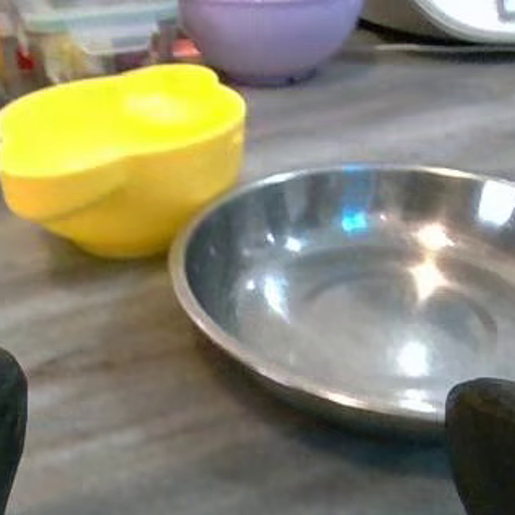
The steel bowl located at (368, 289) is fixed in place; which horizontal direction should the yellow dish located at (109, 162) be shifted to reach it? right
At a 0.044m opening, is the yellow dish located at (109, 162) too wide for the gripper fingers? yes
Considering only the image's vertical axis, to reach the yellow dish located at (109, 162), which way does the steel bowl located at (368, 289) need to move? up
